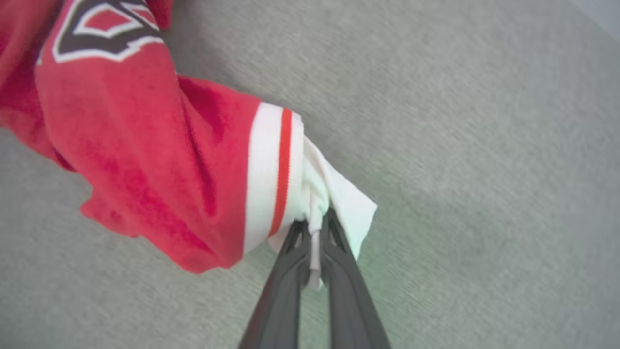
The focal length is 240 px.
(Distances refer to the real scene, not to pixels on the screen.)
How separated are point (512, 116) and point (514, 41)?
0.06 metres

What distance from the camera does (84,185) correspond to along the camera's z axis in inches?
5.31

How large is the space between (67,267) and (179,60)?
5.54 inches

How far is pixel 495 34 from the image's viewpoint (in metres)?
0.16

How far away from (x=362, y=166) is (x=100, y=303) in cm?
17.6

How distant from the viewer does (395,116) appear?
14.4 centimetres

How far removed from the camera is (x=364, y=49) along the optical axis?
0.15 metres

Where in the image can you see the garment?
[145,160]

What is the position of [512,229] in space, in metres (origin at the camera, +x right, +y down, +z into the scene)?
(0.126, 0.022, 0.146)

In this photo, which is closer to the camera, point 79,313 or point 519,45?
point 79,313

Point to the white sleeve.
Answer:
(333,189)

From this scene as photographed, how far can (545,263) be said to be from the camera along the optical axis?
14.7 cm

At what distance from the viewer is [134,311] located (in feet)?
0.45

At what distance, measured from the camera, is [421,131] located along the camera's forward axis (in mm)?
145

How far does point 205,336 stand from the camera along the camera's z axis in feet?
0.45

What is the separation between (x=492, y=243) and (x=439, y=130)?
7.7 cm

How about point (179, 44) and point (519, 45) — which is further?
point (519, 45)

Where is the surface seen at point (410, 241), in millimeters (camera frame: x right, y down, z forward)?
(59, 28, 141)
